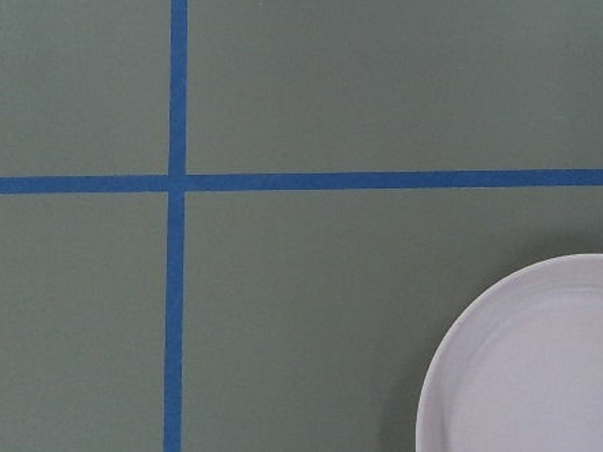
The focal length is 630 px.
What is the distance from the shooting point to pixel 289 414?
15.19 inches

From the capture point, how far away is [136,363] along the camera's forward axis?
39.3 centimetres

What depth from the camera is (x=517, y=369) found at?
0.370m

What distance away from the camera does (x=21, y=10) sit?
0.409 metres

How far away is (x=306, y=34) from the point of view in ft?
1.297

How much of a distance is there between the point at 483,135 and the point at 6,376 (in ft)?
1.063

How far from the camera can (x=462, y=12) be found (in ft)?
1.276

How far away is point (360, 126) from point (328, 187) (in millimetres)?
43

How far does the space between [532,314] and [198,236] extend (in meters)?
0.205

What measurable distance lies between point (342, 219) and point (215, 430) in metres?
0.147

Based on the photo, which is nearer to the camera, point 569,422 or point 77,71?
point 569,422

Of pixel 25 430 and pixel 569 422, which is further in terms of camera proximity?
pixel 25 430

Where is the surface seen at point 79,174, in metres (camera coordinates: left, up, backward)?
(0.136, 0.032, -0.401)

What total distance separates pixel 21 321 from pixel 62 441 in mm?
76

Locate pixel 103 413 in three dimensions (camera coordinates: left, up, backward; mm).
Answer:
(117, -111, -393)

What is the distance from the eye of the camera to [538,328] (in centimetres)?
37.0

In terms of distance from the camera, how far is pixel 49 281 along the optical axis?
0.399 metres

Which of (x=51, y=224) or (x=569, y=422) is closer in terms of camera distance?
(x=569, y=422)

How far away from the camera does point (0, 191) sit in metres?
0.404

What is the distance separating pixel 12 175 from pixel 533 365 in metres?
0.336

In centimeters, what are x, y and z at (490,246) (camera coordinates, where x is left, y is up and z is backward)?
(-11.5, -1.3, -38.1)
